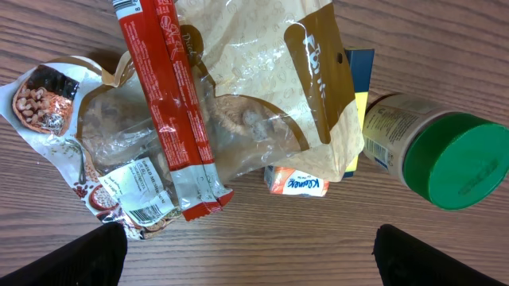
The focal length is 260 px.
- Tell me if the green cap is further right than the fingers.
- Yes
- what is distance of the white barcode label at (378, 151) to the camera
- 210 millimeters, roughly.
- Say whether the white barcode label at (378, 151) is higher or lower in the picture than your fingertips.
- In the picture, the white barcode label at (378, 151) appears higher than the fingertips.
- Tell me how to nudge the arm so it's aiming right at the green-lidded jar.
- Just 117 millimeters right and 1 millimeter up.
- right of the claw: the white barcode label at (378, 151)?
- Yes
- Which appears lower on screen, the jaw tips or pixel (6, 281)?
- Pixel (6, 281) is lower in the photo.
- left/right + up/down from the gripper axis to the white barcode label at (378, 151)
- It's 103 millimeters right and 23 millimeters down in the gripper's frame.
